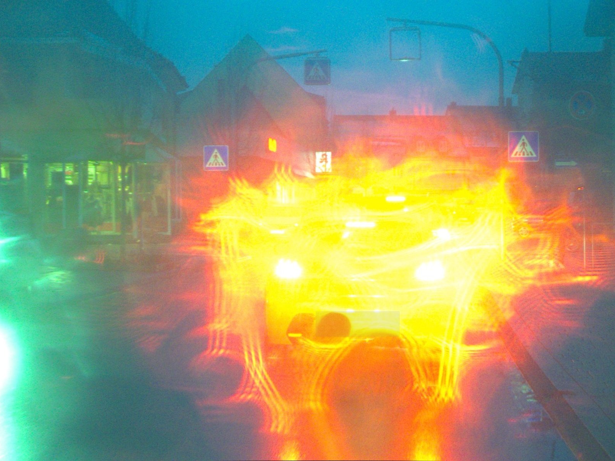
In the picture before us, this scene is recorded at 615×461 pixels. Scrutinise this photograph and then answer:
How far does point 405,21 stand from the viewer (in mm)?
32680

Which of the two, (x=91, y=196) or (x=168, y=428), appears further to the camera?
(x=91, y=196)

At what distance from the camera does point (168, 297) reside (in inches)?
1556

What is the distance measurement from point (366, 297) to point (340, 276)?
29cm

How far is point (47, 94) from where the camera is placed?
4579cm

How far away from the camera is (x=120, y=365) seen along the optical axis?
12.4 meters

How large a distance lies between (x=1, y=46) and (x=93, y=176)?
5.57 m

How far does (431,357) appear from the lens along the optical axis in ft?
36.4

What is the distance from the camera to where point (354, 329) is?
11.1 meters

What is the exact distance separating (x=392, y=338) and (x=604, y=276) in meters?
16.7

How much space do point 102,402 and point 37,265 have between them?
10.1 metres

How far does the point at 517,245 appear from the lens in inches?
1277

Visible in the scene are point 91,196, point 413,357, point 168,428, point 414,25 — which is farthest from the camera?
point 91,196

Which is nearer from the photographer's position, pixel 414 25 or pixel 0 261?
pixel 0 261

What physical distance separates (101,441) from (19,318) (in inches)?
455

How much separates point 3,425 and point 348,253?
338 cm

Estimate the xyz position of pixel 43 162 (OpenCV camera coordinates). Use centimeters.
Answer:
(-918, -235, 4588)

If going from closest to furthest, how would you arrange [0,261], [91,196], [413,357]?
[413,357], [0,261], [91,196]

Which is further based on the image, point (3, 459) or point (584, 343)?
point (584, 343)

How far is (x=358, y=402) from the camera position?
1102 centimetres

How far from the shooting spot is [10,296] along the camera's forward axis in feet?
63.1

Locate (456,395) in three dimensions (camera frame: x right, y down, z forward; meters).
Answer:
(1.25, 1.38, 11.07)

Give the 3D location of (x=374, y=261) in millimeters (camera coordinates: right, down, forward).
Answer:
(565, 259, 11166)
